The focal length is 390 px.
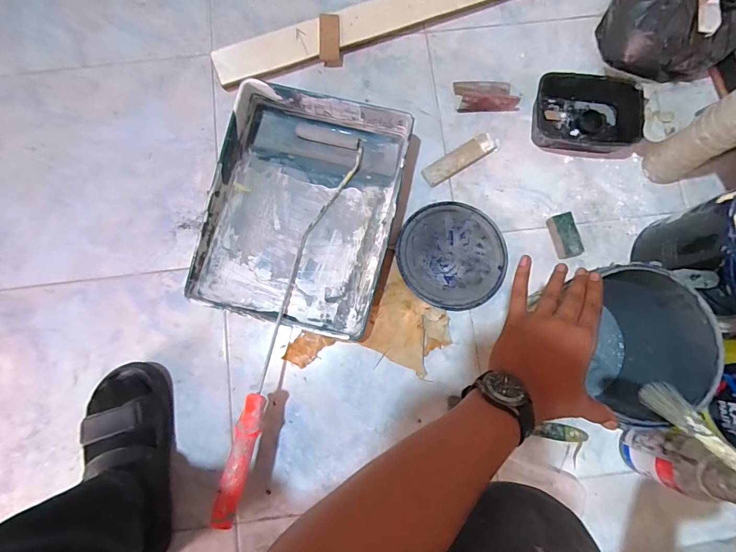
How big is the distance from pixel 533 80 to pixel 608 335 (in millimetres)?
459

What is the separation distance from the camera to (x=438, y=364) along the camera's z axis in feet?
2.026

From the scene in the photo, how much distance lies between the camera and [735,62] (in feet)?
2.168

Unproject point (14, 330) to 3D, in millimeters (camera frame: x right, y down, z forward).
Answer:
(-577, 89, 639)

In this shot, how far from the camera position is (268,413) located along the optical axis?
608mm

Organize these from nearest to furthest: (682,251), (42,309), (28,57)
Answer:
(682,251) < (42,309) < (28,57)

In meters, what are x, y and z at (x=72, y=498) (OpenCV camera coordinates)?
(-0.308, 0.233, 0.408)

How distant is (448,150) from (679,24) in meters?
0.404

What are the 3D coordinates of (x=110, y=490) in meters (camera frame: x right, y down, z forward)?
(-0.287, 0.238, 0.435)

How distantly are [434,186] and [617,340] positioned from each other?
375 mm

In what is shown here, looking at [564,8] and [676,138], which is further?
[564,8]

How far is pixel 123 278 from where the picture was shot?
62.3cm

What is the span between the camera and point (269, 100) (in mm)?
659

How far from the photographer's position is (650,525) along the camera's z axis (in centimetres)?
57.7

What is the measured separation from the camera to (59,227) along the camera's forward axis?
2.218 ft

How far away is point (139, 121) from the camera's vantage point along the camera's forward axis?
682 millimetres

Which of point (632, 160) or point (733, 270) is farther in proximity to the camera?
point (632, 160)

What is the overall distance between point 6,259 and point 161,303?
0.282m

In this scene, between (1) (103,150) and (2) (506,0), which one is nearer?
(1) (103,150)

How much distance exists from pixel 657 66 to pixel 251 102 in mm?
682

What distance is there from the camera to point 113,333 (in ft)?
2.003

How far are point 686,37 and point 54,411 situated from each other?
3.816 ft

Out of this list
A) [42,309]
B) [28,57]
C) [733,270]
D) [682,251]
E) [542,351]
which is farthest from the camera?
[28,57]
